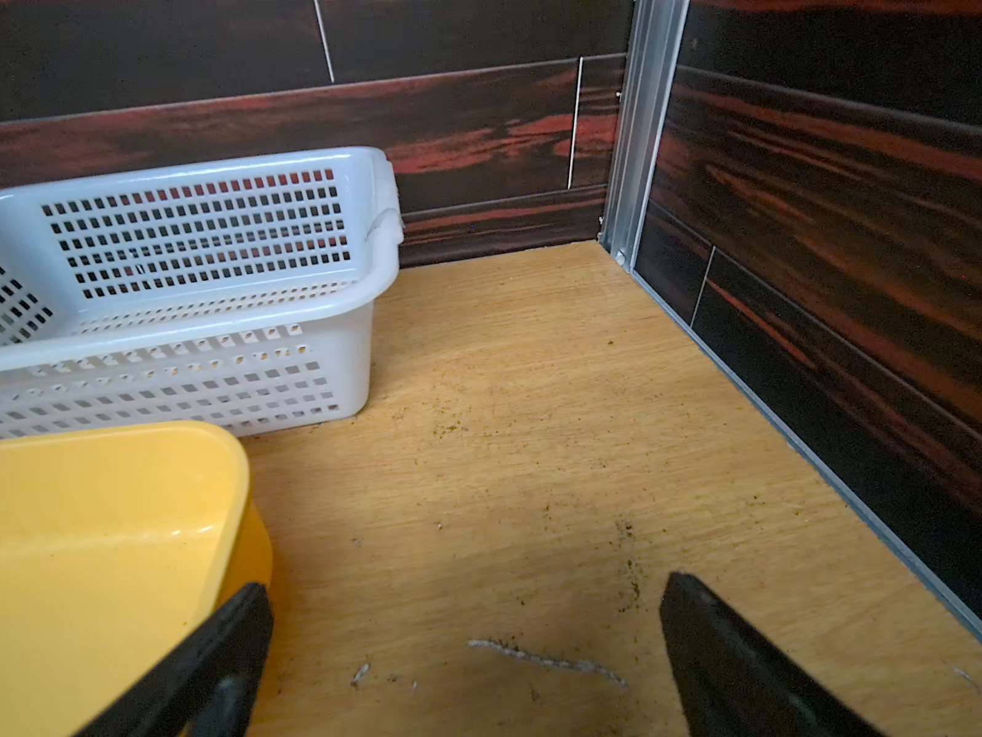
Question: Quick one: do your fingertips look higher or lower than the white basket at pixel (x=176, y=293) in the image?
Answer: Lower

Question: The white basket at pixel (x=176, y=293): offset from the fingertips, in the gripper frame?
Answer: Left by 276 millimeters, down by 31 millimeters and forward by 318 millimeters

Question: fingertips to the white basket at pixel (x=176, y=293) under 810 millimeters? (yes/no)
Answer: Yes

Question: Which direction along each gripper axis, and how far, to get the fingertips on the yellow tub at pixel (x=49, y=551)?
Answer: Left by 215 millimeters, down by 89 millimeters and forward by 87 millimeters

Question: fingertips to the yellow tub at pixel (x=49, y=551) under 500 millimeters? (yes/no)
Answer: Yes

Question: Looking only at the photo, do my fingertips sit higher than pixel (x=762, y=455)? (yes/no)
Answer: No

